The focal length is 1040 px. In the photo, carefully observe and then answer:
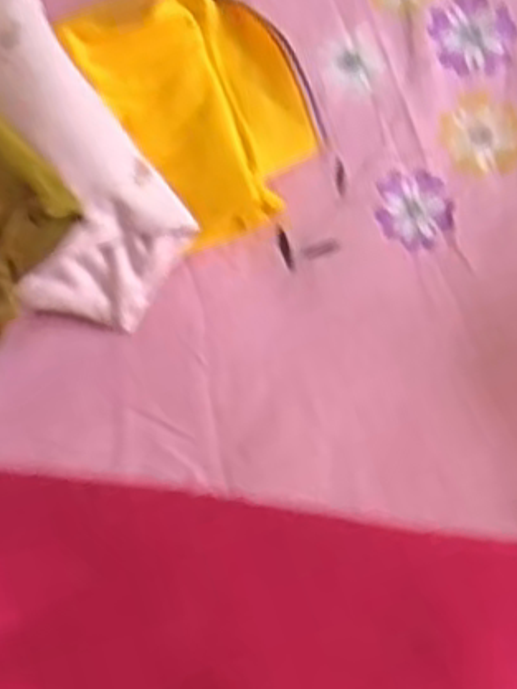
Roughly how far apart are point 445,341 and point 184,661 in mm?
328

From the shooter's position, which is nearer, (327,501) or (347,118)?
(327,501)

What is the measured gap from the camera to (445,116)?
0.81 meters

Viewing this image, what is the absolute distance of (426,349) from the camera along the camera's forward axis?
2.483 ft

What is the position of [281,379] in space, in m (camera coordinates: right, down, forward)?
(0.017, 0.025, 0.749)

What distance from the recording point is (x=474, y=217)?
2.594 feet

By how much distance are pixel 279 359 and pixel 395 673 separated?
26.9 centimetres

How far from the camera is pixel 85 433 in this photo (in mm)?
736

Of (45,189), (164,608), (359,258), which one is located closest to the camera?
(164,608)

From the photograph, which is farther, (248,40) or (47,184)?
(248,40)

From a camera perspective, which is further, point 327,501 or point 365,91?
point 365,91

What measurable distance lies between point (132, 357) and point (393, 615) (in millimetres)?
288

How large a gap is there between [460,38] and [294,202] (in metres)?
0.20

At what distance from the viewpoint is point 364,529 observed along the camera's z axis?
1.846 feet

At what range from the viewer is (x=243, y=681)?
1.769 ft

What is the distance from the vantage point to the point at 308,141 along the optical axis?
2.576 feet

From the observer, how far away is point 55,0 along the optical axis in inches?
32.38

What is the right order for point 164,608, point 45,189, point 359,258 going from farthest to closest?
1. point 359,258
2. point 45,189
3. point 164,608

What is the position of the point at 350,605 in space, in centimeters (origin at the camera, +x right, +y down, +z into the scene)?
(5.0, 14.0, 55.3)

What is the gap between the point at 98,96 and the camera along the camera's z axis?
0.76m

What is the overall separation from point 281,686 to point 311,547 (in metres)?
0.07

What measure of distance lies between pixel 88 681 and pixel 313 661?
119mm

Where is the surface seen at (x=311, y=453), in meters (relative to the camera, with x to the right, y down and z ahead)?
(0.037, 0.077, 0.730)
